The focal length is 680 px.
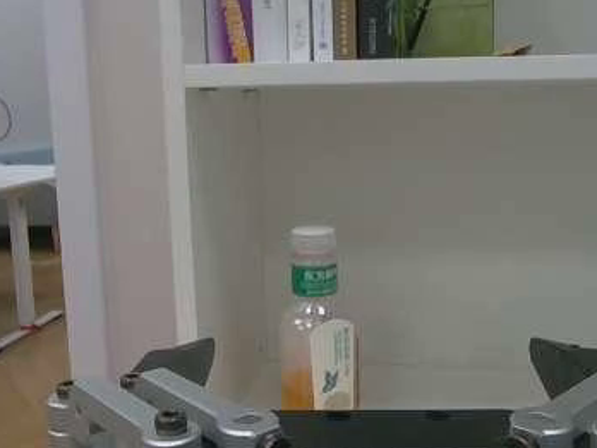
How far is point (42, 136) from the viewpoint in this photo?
5.76 m

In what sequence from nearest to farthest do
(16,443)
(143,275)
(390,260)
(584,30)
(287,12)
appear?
(287,12) → (584,30) → (390,260) → (143,275) → (16,443)

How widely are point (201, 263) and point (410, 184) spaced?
28.4 cm

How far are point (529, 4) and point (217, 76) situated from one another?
375 mm

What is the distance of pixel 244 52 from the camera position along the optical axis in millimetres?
597

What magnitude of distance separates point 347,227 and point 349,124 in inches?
4.74

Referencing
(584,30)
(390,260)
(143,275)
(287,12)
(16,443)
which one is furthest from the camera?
(16,443)

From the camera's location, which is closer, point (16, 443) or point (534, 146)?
point (534, 146)

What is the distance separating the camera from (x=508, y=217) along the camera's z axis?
2.477ft

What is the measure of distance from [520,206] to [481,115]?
0.369ft

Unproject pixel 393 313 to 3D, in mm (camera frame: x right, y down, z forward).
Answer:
(114, 106, 801)

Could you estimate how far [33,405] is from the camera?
253.8 centimetres

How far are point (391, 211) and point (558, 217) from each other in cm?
18.8

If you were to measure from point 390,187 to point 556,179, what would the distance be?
7.35 inches

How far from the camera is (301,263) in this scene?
0.59 metres

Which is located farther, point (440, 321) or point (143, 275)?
point (143, 275)

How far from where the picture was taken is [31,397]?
261.9 cm

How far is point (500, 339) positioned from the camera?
782 millimetres

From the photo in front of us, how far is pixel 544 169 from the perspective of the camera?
2.420 feet

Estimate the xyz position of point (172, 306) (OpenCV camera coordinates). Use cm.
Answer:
(-15.8, 10.4, 86.7)

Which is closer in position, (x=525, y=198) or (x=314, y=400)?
(x=314, y=400)

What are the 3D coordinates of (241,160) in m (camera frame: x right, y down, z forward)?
(-0.060, -0.068, 0.721)

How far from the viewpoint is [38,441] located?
7.306ft
